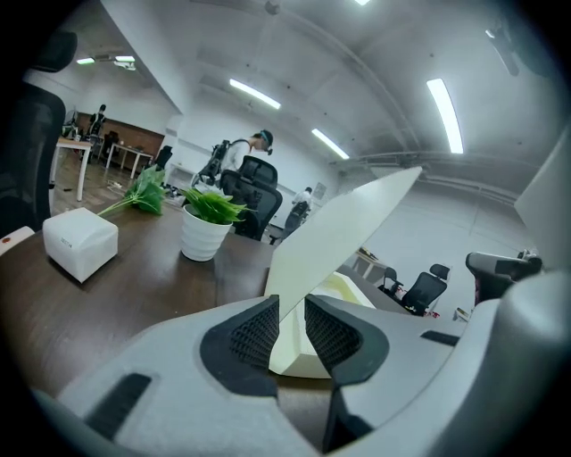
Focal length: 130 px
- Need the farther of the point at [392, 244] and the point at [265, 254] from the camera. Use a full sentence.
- Of the point at [392, 244] and the point at [265, 254], the more remote from the camera is the point at [392, 244].
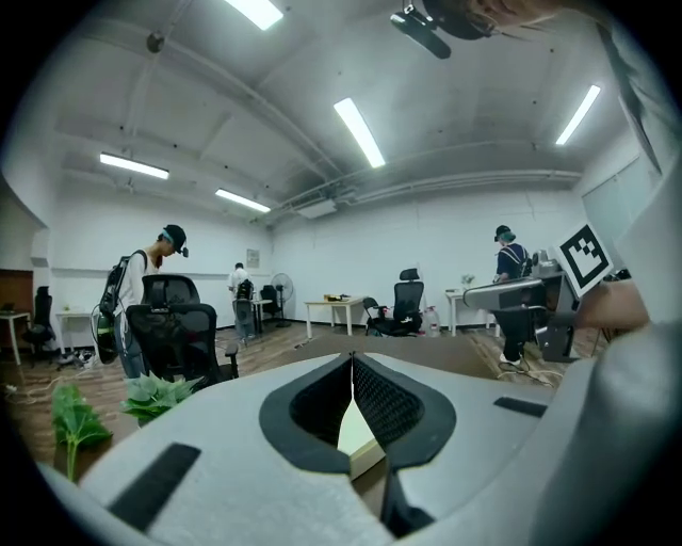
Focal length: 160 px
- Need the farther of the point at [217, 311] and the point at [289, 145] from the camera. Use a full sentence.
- Of the point at [217, 311] and the point at [289, 145], the more remote from the camera is the point at [217, 311].
